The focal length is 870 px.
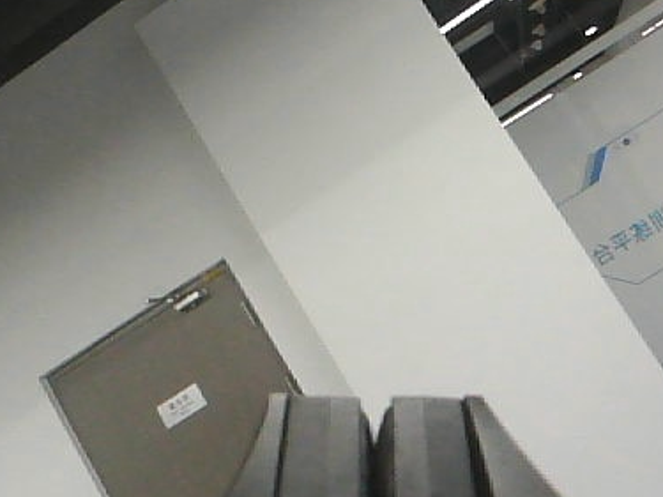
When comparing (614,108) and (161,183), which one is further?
(161,183)

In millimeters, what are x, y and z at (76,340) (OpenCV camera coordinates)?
(-1030, 374, 3649)

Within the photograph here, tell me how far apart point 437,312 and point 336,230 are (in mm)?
470

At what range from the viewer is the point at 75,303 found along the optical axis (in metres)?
3.656

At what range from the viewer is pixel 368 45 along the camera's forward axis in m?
3.179

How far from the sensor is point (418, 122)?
10.249 feet

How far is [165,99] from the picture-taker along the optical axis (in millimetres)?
3581

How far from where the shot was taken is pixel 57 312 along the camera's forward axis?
3676 mm

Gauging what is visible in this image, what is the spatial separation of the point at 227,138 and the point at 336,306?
2.482 ft

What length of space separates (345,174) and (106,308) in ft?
3.854

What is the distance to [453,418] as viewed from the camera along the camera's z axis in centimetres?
10.5

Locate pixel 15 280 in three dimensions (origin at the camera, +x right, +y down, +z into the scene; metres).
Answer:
(-1.307, 0.131, 3.733)

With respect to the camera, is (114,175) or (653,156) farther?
(114,175)

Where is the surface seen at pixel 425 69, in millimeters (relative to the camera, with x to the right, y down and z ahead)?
(341, -645, 3124)

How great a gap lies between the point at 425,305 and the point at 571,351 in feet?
1.724

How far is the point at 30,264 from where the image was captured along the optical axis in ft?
12.196

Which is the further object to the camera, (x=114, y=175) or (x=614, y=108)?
(x=114, y=175)

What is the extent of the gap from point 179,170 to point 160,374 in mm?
817

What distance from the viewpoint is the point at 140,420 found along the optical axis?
355.4 centimetres

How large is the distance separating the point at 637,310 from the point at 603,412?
1.235 ft

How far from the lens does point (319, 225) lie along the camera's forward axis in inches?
125.88
